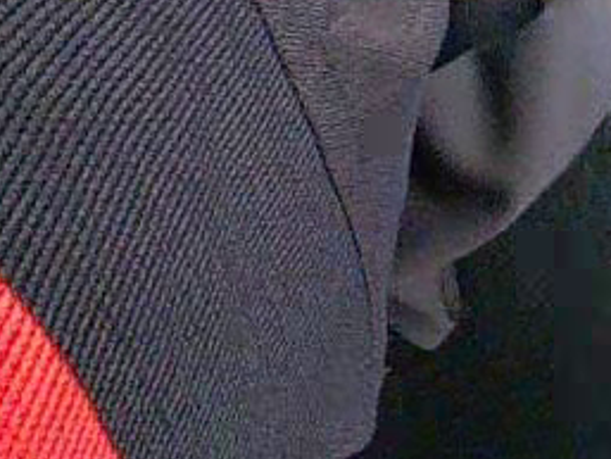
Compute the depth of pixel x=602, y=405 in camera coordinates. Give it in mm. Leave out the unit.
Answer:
290
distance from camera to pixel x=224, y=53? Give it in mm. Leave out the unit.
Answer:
82
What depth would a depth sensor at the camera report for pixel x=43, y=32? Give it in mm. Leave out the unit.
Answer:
67
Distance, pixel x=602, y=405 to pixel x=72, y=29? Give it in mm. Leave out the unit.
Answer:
252
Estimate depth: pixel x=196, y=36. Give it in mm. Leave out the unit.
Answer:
79
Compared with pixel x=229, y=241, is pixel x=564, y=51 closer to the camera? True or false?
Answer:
false
